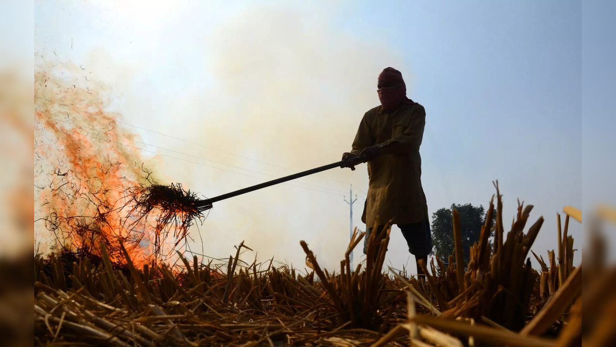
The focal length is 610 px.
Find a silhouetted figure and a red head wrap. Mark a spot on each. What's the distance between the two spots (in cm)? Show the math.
Silhouetted figure: pixel (394, 165), depth ≈ 452.0 cm
Red head wrap: pixel (392, 91), depth ≈ 465.5 cm
Offset across the image ≈ 57.1 cm
Depth offset = 465.5 − 452.0 = 13.5 cm
Straight-line distance = √(offset across the image² + depth offset²) = √(57.1² + 13.5²) = 58.7 cm
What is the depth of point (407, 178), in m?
4.503
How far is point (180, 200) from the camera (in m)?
4.470
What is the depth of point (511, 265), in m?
2.189
